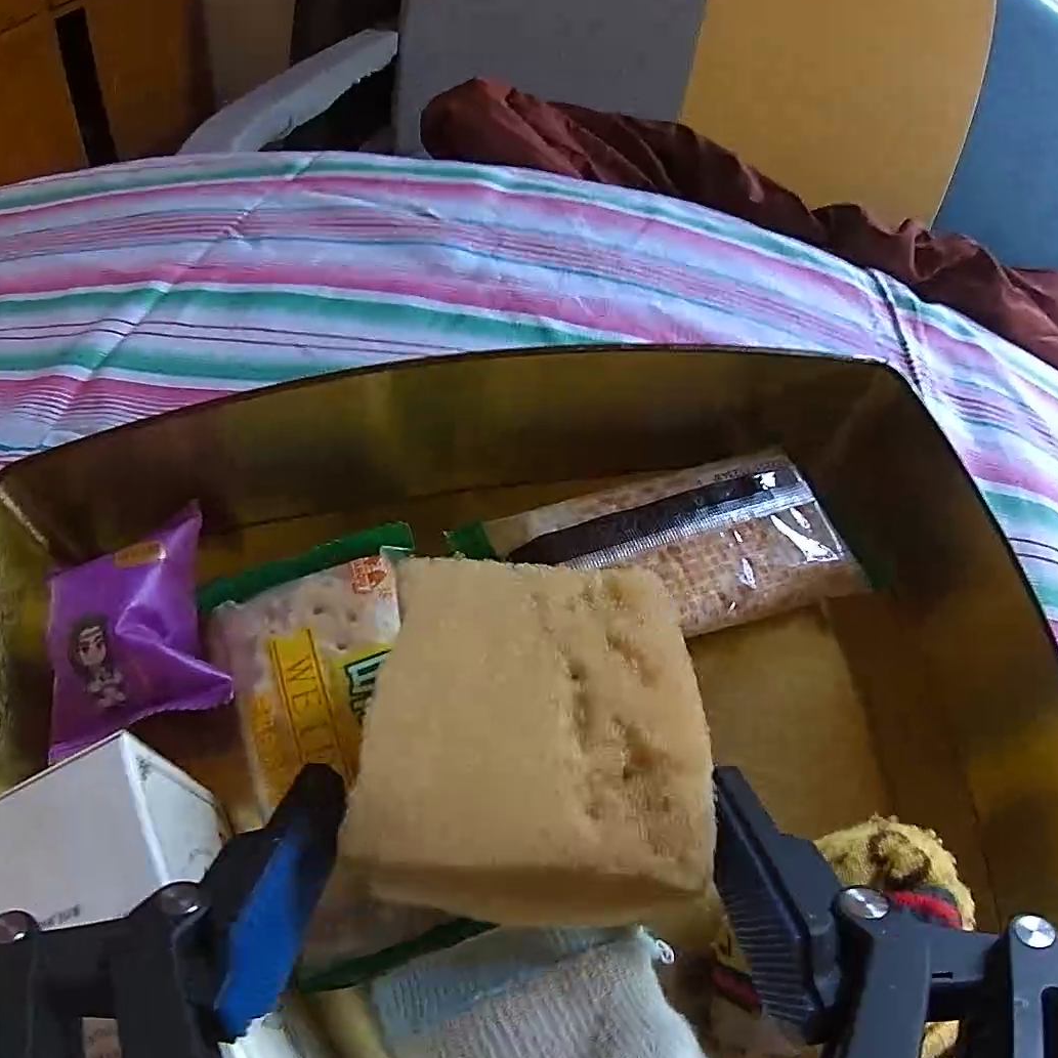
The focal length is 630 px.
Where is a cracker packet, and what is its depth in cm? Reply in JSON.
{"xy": [741, 543], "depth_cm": 15.9}
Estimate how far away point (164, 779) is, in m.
0.107
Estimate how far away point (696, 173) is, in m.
0.345
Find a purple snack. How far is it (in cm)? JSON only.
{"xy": [121, 631], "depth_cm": 12.8}
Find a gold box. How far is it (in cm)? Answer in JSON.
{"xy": [923, 701], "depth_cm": 16.5}
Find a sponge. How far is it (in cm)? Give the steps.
Position in the image: (536, 742)
Edge pixels: (363, 735), (710, 754)
Apparent size = sqrt((710 - 363)^2 + (754 - 735)^2) = 348 px
Real size: about 5.7 cm
Distance from the camera = focal length * real size / apparent size = 630 * 5.7 / 348 = 10.3 cm
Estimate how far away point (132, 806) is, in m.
0.093
